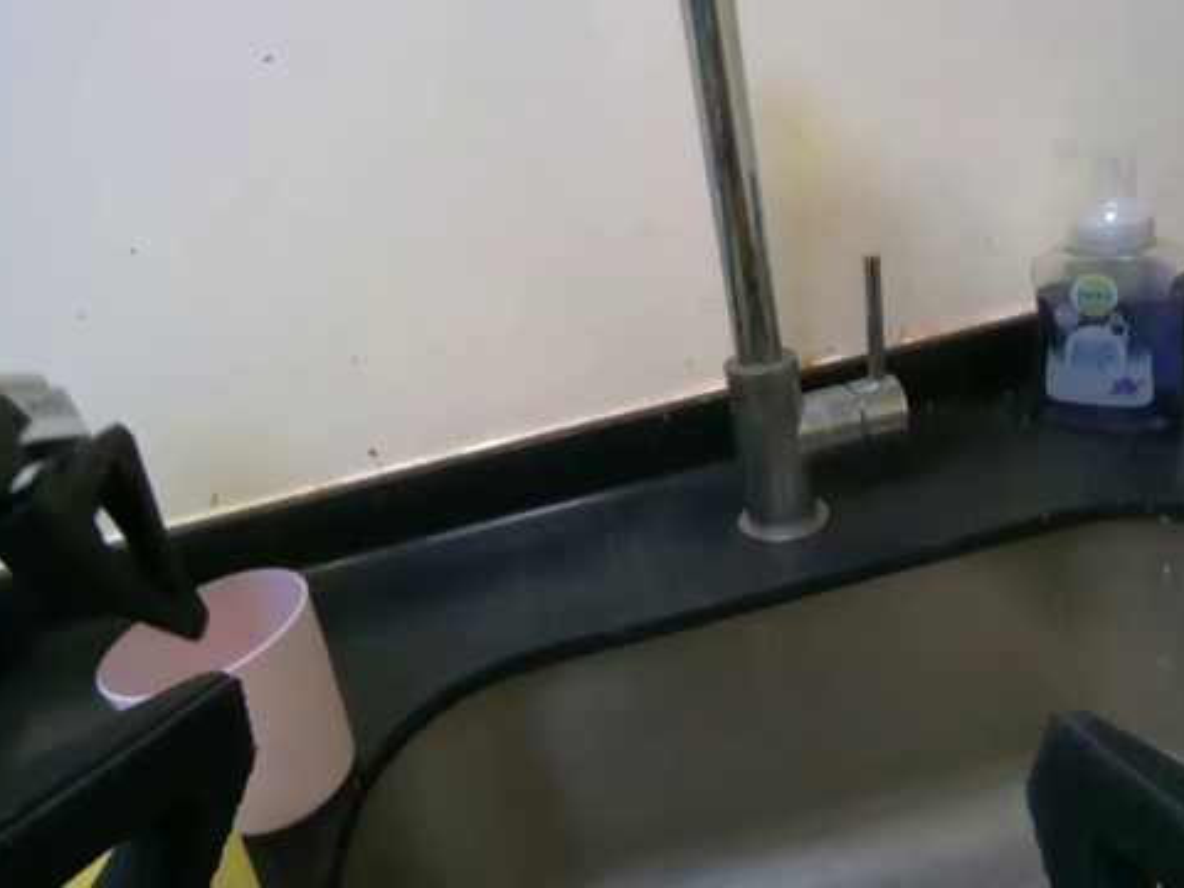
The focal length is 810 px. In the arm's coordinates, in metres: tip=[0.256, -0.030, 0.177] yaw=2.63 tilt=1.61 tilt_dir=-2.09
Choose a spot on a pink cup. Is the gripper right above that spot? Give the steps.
Pink cup: at (302, 731)
Spot straight below the gripper: below the image
Error right in the image ≈ -0.168 m
Error up in the image ≈ 0.154 m
Image right, in the arm's axes = (cos(yaw), sin(yaw)) = (cos(2.63), sin(2.63)) = (-0.872, 0.490)
Image up, in the arm's axes = (-sin(yaw), cos(yaw)) = (-0.490, -0.872)
Move = error right × image right + error up × image up = -0.168 × (-0.872, 0.490) + 0.154 × (-0.490, -0.872) = (0.071, -0.217) m
Target = tip + move = (0.256, -0.030) + (0.071, -0.217) = (0.327, -0.247) m
Distance to move = √(0.071² + (-0.217)²) = 0.228 m
Lined up (within 0.02 m)? 0.228 ≥ 0.02, so no
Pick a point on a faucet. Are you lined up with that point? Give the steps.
Faucet: at (788, 423)
Spot straight below the gripper: below the image
Error right in the image ≈ 0.044 m
Error up in the image ≈ 0.311 m
Image right, in the arm's axes = (cos(yaw), sin(yaw)) = (cos(2.63), sin(2.63)) = (-0.872, 0.490)
Image up, in the arm's axes = (-sin(yaw), cos(yaw)) = (-0.490, -0.872)
Move = error right × image right + error up × image up = 0.044 × (-0.872, 0.490) + 0.311 × (-0.490, -0.872) = (-0.191, -0.250) m
Target = tip + move = (0.256, -0.030) + (-0.191, -0.250) = (0.065, -0.280) m
Distance to move = √((-0.191)² + (-0.250)²) = 0.315 m
Lined up (within 0.02 m)? 0.315 ≥ 0.02, so no
